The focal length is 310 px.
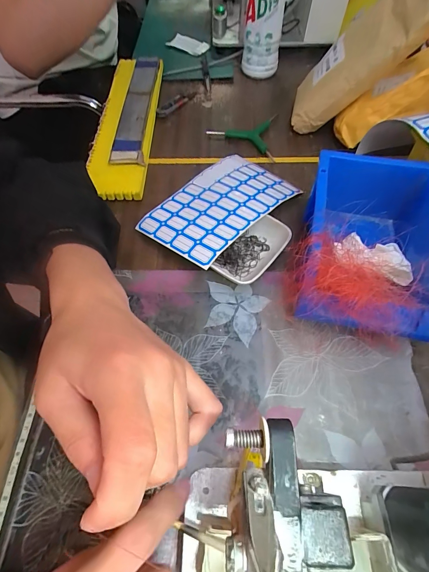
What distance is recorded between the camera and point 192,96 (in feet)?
1.80

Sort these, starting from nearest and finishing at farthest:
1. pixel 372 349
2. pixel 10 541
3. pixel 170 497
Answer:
pixel 170 497, pixel 10 541, pixel 372 349

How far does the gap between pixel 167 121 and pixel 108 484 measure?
527 mm

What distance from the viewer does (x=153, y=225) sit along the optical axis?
0.36 metres

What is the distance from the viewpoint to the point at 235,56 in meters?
0.61

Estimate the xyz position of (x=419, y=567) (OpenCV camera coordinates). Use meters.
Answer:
(0.103, 0.141, 0.154)

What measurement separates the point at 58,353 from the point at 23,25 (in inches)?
21.40

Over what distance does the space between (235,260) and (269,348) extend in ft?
0.36

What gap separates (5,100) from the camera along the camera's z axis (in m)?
0.61

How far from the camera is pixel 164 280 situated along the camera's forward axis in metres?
0.34

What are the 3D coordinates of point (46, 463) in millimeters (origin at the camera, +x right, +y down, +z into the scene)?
(-138, 145, 250)

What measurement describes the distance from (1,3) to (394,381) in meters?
0.70

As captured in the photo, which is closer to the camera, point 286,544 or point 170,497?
point 286,544

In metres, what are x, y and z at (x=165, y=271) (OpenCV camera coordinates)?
(-0.056, -0.016, 0.345)

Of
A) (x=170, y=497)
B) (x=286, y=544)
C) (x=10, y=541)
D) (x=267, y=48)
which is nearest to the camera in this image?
(x=286, y=544)

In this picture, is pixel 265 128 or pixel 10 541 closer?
pixel 10 541

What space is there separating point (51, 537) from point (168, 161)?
43.9cm

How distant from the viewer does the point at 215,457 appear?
24.9cm

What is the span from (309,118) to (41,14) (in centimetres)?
41.6

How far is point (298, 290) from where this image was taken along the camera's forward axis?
260mm

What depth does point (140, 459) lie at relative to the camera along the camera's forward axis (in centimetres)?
11.3

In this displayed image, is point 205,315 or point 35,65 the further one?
point 35,65

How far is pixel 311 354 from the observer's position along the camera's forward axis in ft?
0.97
